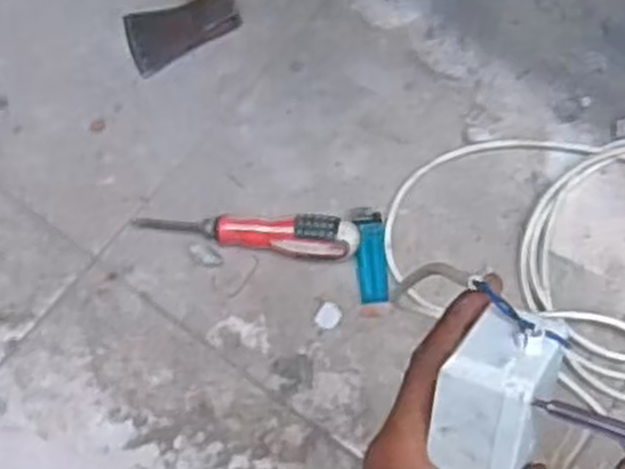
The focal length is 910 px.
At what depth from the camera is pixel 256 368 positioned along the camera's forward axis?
0.711 metres

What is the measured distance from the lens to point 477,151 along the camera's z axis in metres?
0.771

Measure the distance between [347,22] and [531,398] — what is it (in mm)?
554

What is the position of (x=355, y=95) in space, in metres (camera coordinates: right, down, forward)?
(0.038, -0.119, 0.796)

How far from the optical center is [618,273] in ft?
2.378

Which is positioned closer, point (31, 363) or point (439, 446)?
point (439, 446)

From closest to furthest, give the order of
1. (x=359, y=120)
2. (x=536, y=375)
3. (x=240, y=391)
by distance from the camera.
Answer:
1. (x=536, y=375)
2. (x=240, y=391)
3. (x=359, y=120)

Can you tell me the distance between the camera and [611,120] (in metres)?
0.773

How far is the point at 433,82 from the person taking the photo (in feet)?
2.609

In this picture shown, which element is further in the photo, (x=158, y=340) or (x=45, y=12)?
(x=45, y=12)

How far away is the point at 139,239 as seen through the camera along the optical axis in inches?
29.49

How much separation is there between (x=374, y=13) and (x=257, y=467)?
41.0cm

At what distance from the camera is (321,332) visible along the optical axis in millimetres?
717

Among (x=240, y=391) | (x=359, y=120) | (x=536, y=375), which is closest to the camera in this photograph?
(x=536, y=375)

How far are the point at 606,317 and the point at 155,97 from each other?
419mm

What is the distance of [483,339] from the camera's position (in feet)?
1.166

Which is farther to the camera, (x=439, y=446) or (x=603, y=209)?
(x=603, y=209)

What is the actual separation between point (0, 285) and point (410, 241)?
331 mm

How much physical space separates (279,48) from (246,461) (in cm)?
36.0

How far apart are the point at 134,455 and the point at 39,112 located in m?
0.308

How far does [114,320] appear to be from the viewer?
730 mm

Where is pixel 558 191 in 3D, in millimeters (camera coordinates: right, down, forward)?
(202, -35, 743)

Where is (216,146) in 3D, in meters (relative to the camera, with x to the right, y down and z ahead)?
(-0.080, -0.072, 0.779)
